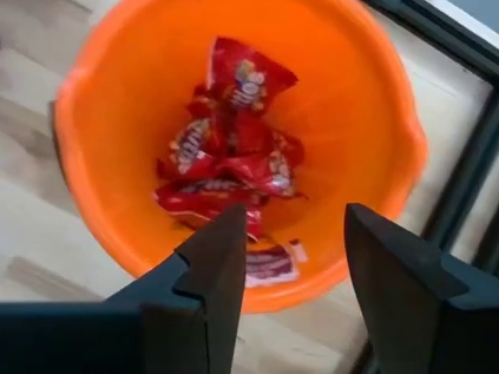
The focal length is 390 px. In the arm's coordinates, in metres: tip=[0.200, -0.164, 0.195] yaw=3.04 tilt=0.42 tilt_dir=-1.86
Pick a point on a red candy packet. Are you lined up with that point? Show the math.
Red candy packet: pixel (249, 78)
Going straight down, the gripper lands at: (266, 198)
Error right in the image ≈ -0.012 m
Error up in the image ≈ 0.079 m
Image right, in the arm's axes = (cos(yaw), sin(yaw)) = (cos(3.04), sin(3.04)) = (-0.995, 0.101)
Image up, in the arm's axes = (-sin(yaw), cos(yaw)) = (-0.101, -0.995)
Move = error right · image right + error up · image up = -0.012 · (-0.995, 0.101) + 0.079 · (-0.101, -0.995) = (0.004, -0.080) m
Target = tip + move = (0.200, -0.164) + (0.004, -0.080) = (0.204, -0.244) m
Distance to move = √(0.004² + (-0.080)²) = 0.080 m
Lined up (within 0.02 m)? 0.080 ≥ 0.02, so no
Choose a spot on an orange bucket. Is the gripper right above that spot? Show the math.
Orange bucket: pixel (254, 0)
Going straight down, the gripper lands at: (266, 198)
Error right in the image ≈ -0.012 m
Error up in the image ≈ 0.106 m
Image right, in the arm's axes = (cos(yaw), sin(yaw)) = (cos(3.04), sin(3.04)) = (-0.995, 0.101)
Image up, in the arm's axes = (-sin(yaw), cos(yaw)) = (-0.101, -0.995)
Move = error right · image right + error up · image up = -0.012 · (-0.995, 0.101) + 0.106 · (-0.101, -0.995) = (0.001, -0.107) m
Target = tip + move = (0.200, -0.164) + (0.001, -0.107) = (0.201, -0.271) m
Distance to move = √(0.001² + (-0.107)²) = 0.107 m
Lined up (within 0.02 m)? 0.107 ≥ 0.02, so no
